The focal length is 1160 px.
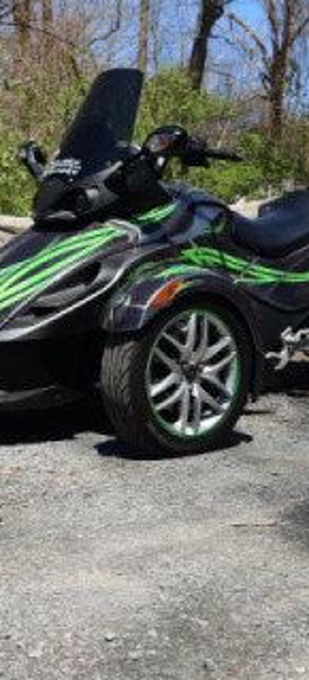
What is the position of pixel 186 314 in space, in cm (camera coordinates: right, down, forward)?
(13, -11, 490)

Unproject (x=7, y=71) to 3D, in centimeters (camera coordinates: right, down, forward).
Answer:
(-201, -368, 1610)

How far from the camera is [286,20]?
1028 inches

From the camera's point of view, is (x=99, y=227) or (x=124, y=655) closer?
(x=124, y=655)

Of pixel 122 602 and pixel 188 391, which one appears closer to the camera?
pixel 122 602

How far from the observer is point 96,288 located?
4.93 metres

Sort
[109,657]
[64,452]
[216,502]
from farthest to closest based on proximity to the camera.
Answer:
[64,452] → [216,502] → [109,657]

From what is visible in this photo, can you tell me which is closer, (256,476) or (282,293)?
(256,476)

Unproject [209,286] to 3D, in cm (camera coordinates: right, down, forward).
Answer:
(24, -23, 495)

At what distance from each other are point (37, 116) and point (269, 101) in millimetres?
16250

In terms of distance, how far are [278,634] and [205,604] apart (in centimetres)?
28

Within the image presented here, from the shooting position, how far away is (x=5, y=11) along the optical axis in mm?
13539

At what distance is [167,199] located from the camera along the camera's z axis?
17.7 feet

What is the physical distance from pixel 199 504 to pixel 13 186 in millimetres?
5211

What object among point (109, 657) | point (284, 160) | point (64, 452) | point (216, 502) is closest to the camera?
point (109, 657)

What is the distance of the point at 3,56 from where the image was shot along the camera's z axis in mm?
15408

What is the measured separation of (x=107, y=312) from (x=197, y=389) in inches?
19.9

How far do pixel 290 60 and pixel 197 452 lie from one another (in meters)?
23.2

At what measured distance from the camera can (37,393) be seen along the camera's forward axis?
15.9 ft

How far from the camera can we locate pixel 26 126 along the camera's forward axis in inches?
445

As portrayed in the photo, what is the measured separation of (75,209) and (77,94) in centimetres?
500

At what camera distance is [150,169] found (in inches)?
209

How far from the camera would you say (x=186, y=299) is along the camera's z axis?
4.88 meters
